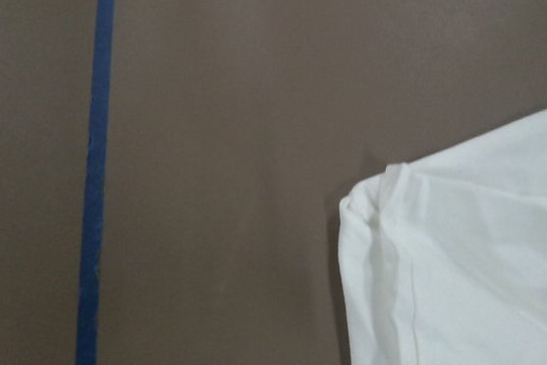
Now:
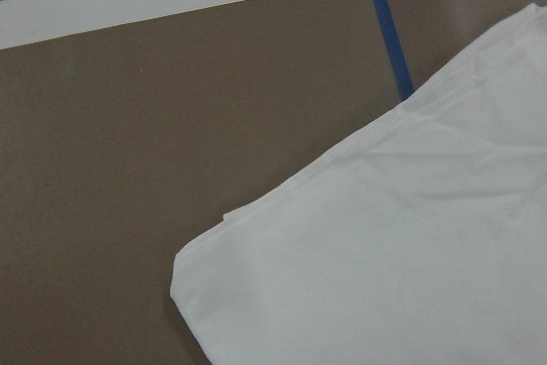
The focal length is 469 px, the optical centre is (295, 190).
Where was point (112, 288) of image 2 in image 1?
out of view
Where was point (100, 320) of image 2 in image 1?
out of view
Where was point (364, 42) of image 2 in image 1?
out of view
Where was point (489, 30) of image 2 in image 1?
out of view
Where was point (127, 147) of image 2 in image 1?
out of view
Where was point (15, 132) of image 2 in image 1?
out of view
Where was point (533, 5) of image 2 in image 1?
out of view
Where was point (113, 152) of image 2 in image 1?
out of view
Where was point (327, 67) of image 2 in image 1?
out of view
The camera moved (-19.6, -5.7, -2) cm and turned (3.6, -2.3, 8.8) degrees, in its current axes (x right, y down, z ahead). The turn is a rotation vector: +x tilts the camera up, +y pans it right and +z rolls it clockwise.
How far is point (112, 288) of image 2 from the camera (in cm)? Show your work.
Match in image 1: out of view, so can't triangulate
Depth by eye ≈ 29.6 cm
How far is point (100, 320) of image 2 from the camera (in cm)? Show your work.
Match in image 1: out of view, so can't triangulate
Depth by eye ≈ 29.0 cm
